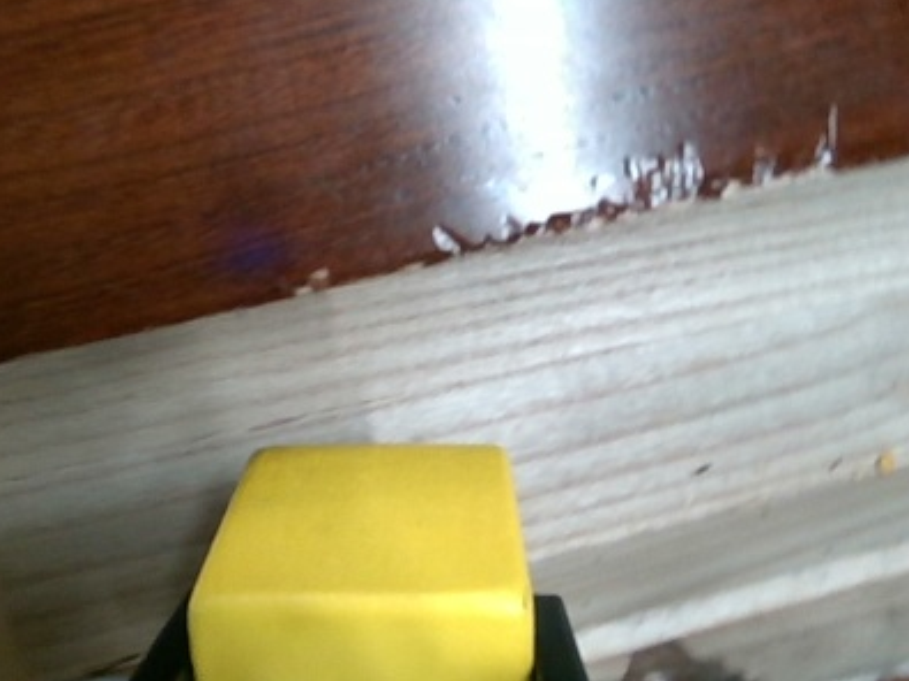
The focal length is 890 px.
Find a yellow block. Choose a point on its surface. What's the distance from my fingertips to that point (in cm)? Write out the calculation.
Where the fingertips would meet: at (379, 643), depth ≈ 16.4 cm
Yellow block: at (357, 615), depth ≈ 12.6 cm
Ahead = object depth - fingertip depth = 12.6 - 16.4 = -3.8 cm
Right of the fingertips ≈ -0.1 cm
Down from the fingertips ≈ -1.8 cm
Straight-line distance = √(ahead² + right² + down²) = √((-3.8)² + (-0.1)² + (-1.8)²) = 4.2 cm
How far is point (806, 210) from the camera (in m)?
0.251
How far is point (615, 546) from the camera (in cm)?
25.2
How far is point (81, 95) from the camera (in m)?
0.132
